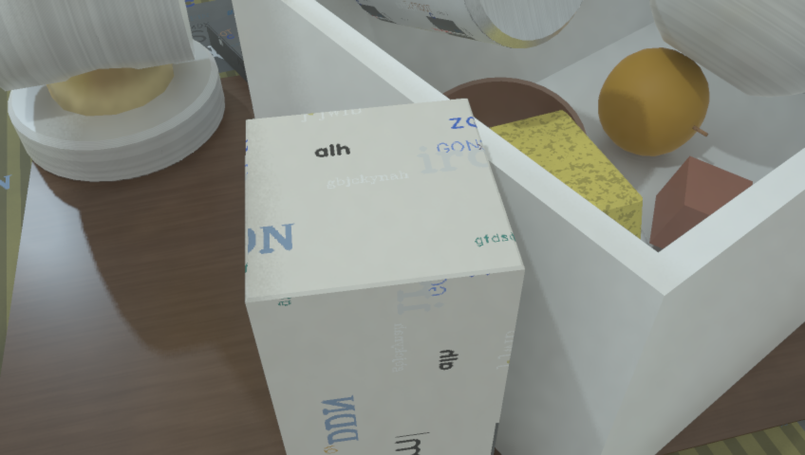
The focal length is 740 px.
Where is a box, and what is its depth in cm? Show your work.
Location: (380, 280)
Edge pixels: (245, 276), (523, 276)
Apparent span = 523 - 245 = 278 px
Physical span ≈ 7.0 cm
Distance = focal length * physical span / apparent span = 740 * 7.0 / 278 = 18.6 cm
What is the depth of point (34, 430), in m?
0.368
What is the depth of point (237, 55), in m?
0.557
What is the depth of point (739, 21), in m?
0.378
